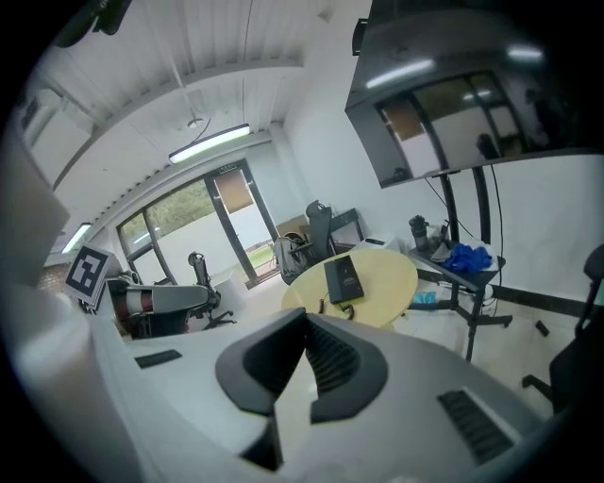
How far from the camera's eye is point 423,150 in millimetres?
433

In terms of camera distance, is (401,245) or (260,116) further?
(260,116)

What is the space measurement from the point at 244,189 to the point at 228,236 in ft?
3.228

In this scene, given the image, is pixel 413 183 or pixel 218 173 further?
pixel 218 173

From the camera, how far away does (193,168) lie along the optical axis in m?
2.015

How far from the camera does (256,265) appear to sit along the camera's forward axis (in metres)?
2.793

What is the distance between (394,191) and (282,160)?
2.023 m

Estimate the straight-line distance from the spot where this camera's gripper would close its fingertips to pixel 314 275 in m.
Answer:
0.627

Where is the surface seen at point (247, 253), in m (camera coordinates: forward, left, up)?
(2.723, 1.139, -0.296)

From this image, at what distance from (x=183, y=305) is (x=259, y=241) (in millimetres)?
2771

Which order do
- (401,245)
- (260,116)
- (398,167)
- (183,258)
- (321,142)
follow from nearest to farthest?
(398,167), (401,245), (321,142), (260,116), (183,258)

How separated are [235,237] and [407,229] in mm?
2729

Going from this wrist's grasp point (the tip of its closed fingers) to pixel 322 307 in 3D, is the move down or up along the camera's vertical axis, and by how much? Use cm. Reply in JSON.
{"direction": "down", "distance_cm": 18.0}

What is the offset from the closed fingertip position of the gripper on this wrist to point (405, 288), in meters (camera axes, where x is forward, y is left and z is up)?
(0.260, -0.316, -0.099)

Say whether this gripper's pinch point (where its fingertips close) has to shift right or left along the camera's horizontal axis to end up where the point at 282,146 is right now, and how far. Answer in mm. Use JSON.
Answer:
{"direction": "left", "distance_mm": 377}

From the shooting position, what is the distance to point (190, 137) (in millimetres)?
1512

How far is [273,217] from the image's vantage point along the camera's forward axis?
8.581 ft

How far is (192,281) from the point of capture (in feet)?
7.863

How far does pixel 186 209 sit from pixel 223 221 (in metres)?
0.812

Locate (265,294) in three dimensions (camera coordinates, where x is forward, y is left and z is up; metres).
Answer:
(2.264, 0.657, -0.956)

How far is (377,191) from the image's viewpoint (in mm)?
1198

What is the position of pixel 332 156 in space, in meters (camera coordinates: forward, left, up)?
(1.505, -0.331, 0.967)

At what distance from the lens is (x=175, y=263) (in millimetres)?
2272

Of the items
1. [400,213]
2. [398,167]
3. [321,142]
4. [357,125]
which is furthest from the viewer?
[321,142]

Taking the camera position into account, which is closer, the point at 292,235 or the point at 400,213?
the point at 400,213

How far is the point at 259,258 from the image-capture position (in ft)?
9.198

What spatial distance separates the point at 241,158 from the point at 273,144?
27.52 inches
